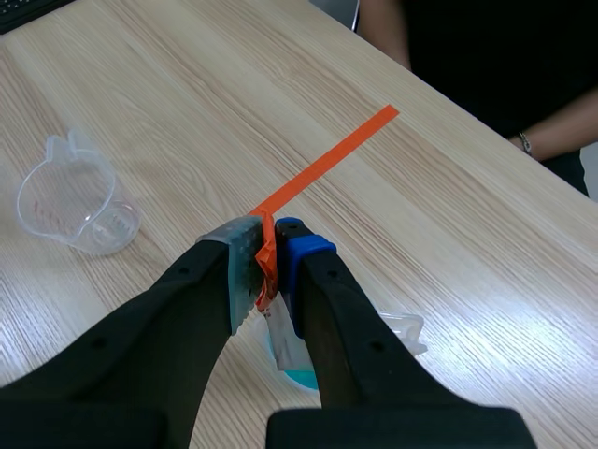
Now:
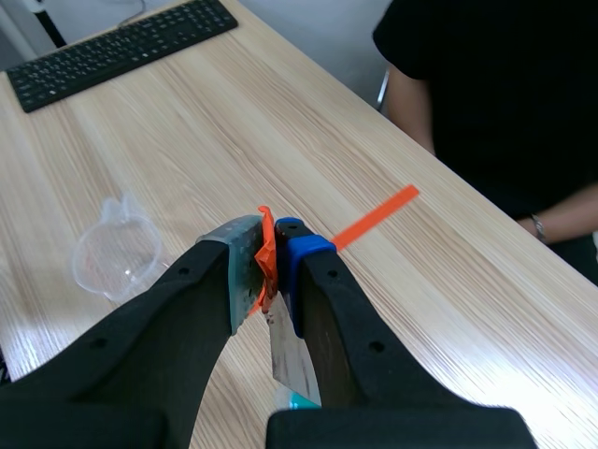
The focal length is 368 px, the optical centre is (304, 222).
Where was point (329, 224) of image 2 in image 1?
[303, 151]
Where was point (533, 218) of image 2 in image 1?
[520, 135]
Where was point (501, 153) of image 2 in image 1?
[485, 69]
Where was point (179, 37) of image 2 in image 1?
out of view
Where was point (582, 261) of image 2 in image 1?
[569, 181]
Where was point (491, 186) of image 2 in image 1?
[475, 107]
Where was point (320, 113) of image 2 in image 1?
[287, 36]
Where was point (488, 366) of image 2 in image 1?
[477, 284]
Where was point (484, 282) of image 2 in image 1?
[470, 201]
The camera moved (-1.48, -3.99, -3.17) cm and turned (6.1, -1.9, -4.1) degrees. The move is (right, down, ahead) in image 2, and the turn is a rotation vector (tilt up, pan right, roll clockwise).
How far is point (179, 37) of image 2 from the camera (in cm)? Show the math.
Match in image 1: out of view, so can't triangulate
Depth ≈ 69.4 cm
